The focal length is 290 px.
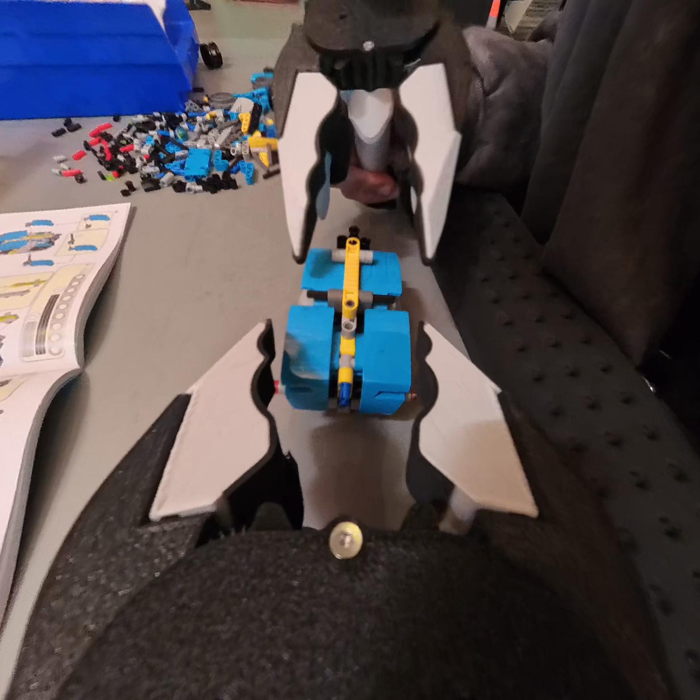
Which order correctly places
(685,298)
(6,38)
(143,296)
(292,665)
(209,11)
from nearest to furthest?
(292,665)
(685,298)
(143,296)
(6,38)
(209,11)

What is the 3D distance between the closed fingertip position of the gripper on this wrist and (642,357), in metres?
0.200

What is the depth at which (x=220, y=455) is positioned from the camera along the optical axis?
0.231ft

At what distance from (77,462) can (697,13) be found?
0.381 m

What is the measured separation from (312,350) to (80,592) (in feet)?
0.357

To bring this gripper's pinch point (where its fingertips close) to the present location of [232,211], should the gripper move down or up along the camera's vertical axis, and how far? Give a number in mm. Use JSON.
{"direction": "up", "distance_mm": 123}

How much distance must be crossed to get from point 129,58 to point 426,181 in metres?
0.442

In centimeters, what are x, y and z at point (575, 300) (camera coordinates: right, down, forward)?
(16.7, -3.6, 21.8)

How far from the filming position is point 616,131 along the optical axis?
0.170 metres

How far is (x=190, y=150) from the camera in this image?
0.336m

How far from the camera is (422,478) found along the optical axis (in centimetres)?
7.3

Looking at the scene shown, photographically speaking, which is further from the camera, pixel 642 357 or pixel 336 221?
pixel 336 221

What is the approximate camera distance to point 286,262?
25.6cm

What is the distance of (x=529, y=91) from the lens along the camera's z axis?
0.250 meters

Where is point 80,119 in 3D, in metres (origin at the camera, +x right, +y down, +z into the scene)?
(-0.351, -0.299, 0.382)

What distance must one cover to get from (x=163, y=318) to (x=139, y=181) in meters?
0.203

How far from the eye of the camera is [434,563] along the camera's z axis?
0.049 metres

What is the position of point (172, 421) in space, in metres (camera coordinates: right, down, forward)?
(-0.048, 0.019, 0.079)

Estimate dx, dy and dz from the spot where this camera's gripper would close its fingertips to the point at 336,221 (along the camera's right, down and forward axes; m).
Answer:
(-0.013, -0.113, 0.138)

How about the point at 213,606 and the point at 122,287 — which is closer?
the point at 213,606

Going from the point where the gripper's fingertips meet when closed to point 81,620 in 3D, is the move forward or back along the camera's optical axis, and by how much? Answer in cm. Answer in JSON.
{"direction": "back", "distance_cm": 10.7}

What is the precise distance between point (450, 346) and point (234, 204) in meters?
0.283

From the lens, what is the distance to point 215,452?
7.1 centimetres

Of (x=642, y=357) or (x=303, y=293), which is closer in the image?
(x=303, y=293)

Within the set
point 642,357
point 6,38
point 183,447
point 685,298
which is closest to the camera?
point 183,447

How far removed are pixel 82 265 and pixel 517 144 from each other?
0.388 meters

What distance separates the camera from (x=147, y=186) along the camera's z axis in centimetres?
29.9
